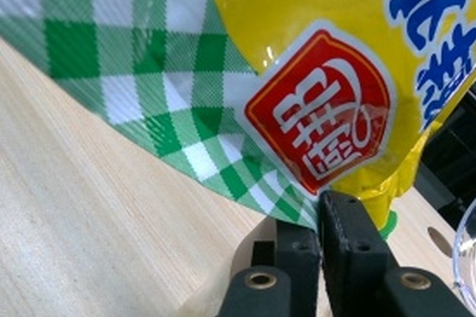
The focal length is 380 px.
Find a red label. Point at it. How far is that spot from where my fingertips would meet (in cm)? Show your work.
Where the fingertips would meet: at (312, 219), depth ≈ 11.2 cm
Red label: at (317, 111), depth ≈ 11.2 cm
Ahead = object depth - fingertip depth = 11.2 - 11.2 = 0.0 cm
Right of the fingertips ≈ 0.1 cm
Down from the fingertips ≈ -3.2 cm
Distance = sqrt(ahead^2 + right^2 + down^2) = sqrt(0.0^2 + 0.1^2 + (-3.2)^2) = 3.2 cm
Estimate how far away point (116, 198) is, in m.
0.211
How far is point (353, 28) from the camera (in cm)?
9.9
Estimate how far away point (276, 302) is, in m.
0.065
